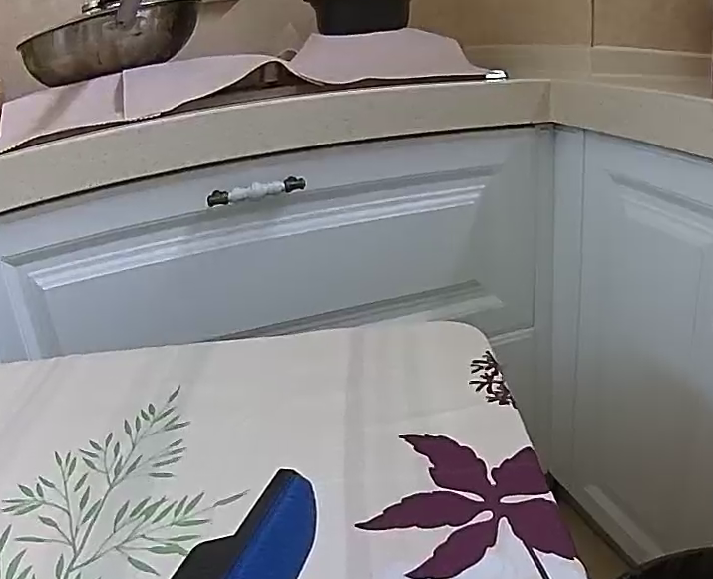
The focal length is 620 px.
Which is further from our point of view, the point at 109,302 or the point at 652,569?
the point at 109,302

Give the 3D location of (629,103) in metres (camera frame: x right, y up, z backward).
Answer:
(0.294, 0.214, -0.612)

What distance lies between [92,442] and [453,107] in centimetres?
56.6

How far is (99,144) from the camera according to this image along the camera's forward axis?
640 mm

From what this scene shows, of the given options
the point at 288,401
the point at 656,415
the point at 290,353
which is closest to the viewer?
the point at 288,401

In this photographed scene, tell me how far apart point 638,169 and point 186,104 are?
0.548 meters

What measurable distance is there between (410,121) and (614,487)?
611 mm

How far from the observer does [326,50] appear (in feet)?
2.814

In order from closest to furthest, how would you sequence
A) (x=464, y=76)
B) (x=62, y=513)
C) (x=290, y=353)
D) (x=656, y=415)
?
(x=62, y=513)
(x=290, y=353)
(x=656, y=415)
(x=464, y=76)

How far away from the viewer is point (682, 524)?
0.682 meters

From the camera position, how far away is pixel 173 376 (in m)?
0.476

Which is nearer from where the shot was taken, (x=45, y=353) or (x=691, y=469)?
(x=691, y=469)

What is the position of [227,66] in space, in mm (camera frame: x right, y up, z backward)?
(-176, 279, -736)

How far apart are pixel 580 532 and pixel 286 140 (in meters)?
0.806

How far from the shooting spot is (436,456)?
34.3cm

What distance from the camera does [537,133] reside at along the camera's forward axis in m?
0.796

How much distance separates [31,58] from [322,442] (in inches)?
31.41

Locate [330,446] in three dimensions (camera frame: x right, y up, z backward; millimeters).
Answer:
(-18, -95, -367)

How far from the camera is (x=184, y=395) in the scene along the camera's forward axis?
0.446 m

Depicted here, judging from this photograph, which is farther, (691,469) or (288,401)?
(691,469)

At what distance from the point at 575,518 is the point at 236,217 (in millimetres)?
779

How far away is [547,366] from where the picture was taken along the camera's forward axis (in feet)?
3.110

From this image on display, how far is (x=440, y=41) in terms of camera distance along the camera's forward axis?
90.5 centimetres
